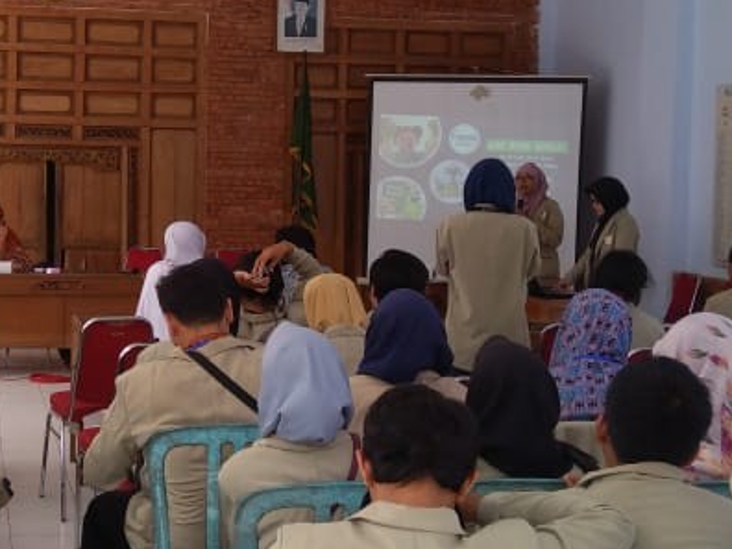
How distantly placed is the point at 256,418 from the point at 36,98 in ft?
24.8

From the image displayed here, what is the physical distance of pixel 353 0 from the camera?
437 inches

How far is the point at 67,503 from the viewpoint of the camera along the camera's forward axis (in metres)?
5.58

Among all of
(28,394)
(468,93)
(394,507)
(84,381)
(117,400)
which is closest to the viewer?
(394,507)

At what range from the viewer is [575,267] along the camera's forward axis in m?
9.49

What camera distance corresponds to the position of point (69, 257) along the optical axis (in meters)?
10.5

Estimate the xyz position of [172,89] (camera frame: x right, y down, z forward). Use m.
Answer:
(-1.61, -1.54, 10.83)

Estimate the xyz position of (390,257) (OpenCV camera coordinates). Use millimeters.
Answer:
(84, -61, 4778)

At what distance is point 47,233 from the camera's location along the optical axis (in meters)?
10.7

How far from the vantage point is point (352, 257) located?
37.8 feet

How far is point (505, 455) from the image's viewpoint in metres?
3.07

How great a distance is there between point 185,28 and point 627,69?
353 cm

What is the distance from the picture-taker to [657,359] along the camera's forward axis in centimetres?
247

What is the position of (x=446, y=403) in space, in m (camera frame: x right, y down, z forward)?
(0.13, 0.21, 2.20)

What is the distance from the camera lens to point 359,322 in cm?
487

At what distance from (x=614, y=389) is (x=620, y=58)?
8309mm

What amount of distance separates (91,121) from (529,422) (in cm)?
821

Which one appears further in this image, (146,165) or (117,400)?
(146,165)

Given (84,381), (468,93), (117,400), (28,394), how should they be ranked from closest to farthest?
(117,400), (84,381), (28,394), (468,93)

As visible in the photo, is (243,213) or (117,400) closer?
(117,400)

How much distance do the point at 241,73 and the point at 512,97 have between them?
2.24 metres

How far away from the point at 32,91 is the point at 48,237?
1210mm

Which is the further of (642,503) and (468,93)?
(468,93)
